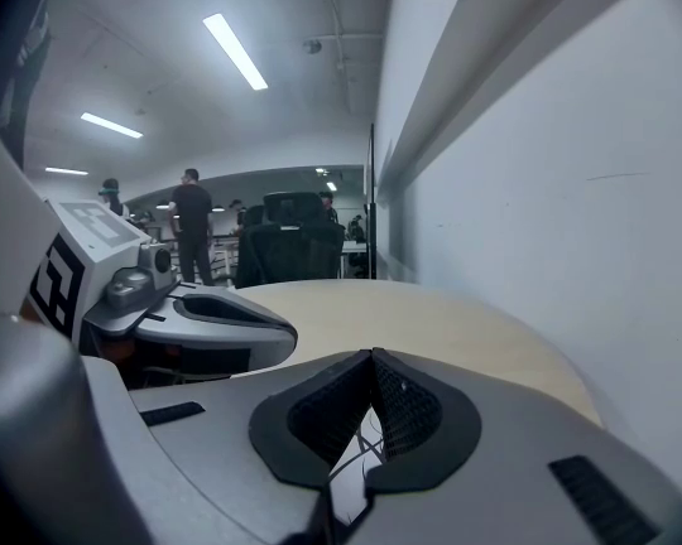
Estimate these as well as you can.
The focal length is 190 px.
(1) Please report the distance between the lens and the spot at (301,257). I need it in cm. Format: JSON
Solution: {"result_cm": 95}
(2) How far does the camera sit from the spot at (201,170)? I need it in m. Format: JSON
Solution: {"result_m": 3.04}
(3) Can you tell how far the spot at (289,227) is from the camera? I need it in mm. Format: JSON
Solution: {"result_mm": 867}
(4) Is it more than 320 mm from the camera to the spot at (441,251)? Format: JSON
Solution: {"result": true}
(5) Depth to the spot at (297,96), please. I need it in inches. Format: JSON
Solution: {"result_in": 85}
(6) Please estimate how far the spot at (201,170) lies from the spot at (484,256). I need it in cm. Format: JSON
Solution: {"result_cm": 450}
